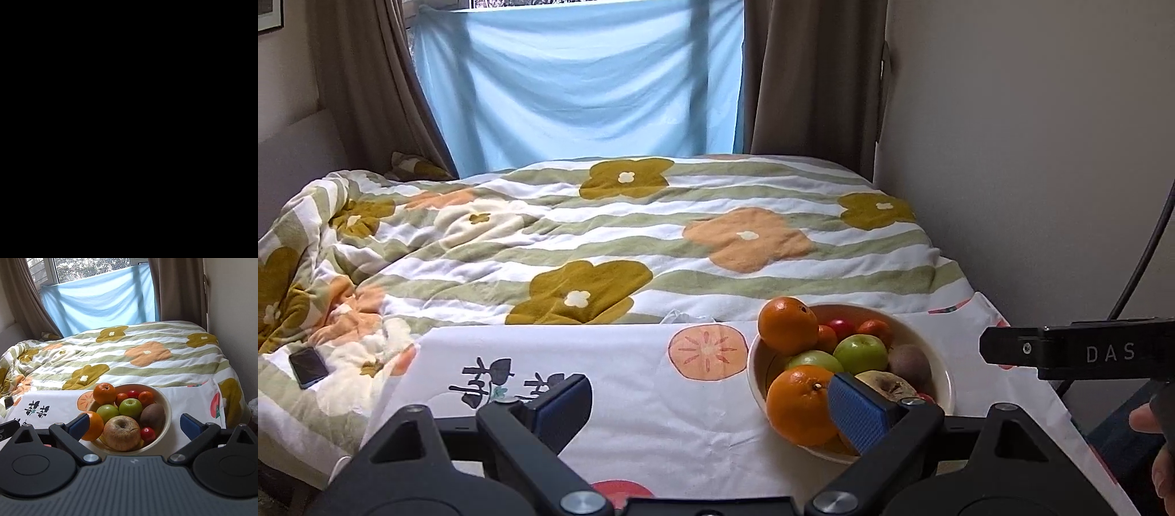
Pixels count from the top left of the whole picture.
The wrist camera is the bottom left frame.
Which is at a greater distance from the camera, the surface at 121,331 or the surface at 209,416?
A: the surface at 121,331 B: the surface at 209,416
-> A: the surface at 121,331
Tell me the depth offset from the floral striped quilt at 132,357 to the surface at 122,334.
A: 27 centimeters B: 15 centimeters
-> A: 27 centimeters
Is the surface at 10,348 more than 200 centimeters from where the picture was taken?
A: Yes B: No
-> B: No
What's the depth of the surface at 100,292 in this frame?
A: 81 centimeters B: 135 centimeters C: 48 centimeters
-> B: 135 centimeters
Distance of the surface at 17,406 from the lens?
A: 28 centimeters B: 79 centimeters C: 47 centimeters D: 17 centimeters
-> C: 47 centimeters
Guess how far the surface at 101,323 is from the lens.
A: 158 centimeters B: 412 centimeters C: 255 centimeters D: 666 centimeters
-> A: 158 centimeters
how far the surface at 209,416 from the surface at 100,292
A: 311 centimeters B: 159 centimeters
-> B: 159 centimeters
